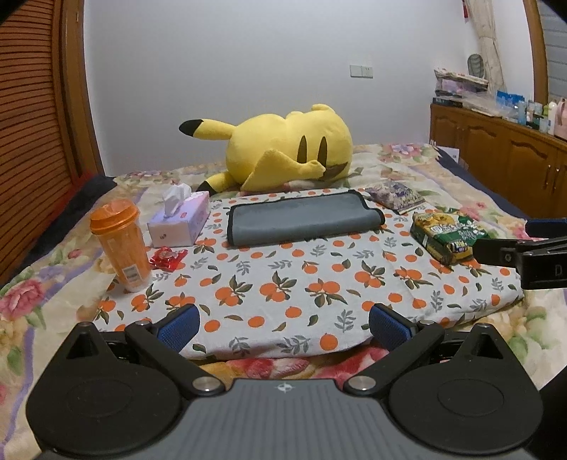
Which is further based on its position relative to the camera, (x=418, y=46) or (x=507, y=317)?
(x=418, y=46)

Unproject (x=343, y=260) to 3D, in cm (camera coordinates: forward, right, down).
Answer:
(42.0, 9.2, 2.5)

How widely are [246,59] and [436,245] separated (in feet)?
5.468

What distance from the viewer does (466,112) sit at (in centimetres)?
124.9

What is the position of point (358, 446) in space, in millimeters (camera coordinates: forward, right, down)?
(39, 14, 39)

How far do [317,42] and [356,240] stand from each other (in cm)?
163.4

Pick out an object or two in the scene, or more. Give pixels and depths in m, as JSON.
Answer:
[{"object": "tissue box", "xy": [179, 225], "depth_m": 0.464}, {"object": "snack packets", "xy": [447, 234], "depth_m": 0.398}, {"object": "grey towel", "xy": [301, 221], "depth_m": 0.508}, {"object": "orange-print cloth", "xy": [284, 283], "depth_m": 0.382}, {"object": "yellow plush", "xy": [284, 149], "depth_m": 0.713}]

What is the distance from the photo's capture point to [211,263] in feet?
1.430

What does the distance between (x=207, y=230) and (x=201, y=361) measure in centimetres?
31.5

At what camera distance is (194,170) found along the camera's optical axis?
0.999m

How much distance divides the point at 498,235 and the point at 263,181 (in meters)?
0.636

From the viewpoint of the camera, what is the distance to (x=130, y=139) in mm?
1572

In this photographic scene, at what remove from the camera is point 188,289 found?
37.8 cm

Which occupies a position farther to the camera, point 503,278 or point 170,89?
point 170,89

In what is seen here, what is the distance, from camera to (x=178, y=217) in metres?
0.469

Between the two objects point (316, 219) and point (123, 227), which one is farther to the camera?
point (316, 219)

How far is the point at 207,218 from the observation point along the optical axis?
59.0 centimetres

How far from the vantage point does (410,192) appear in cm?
59.5
